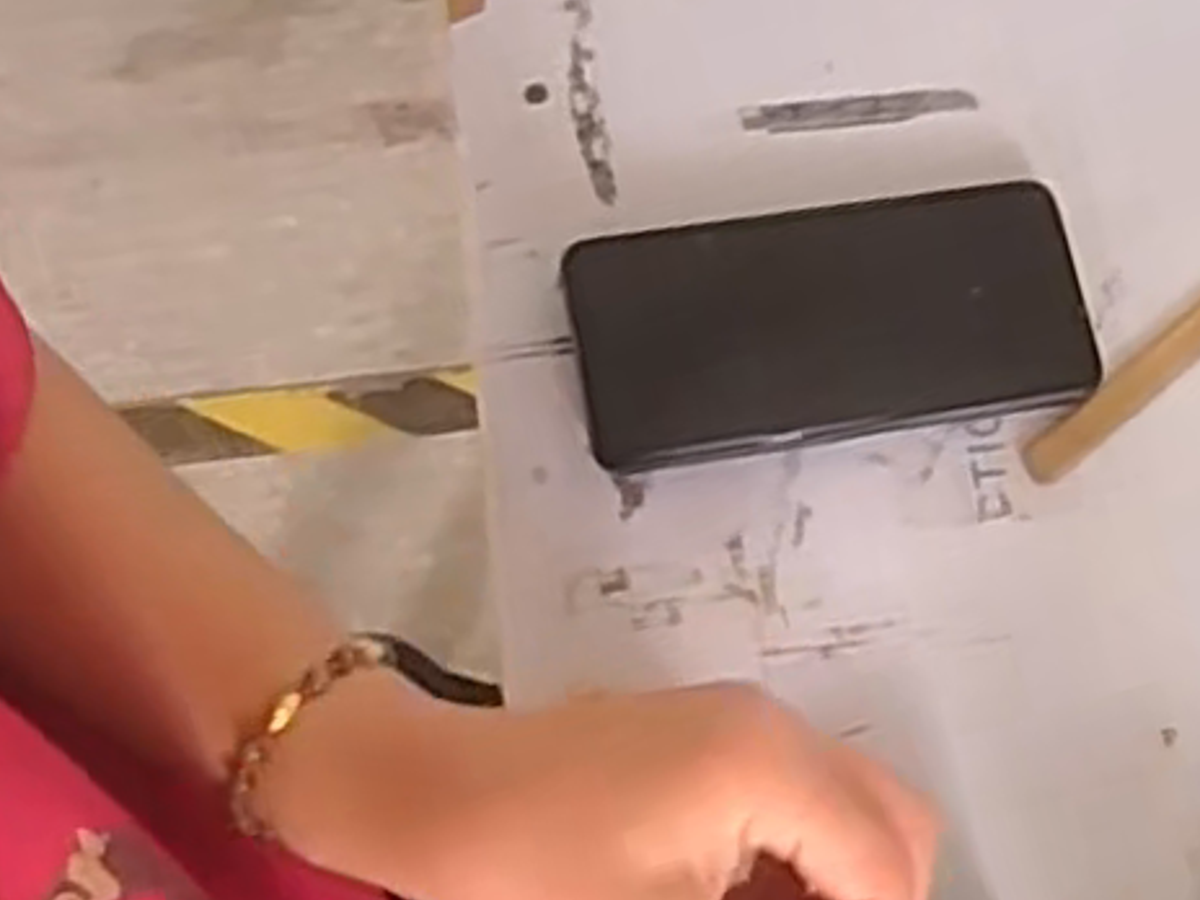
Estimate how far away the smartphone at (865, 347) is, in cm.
52.3
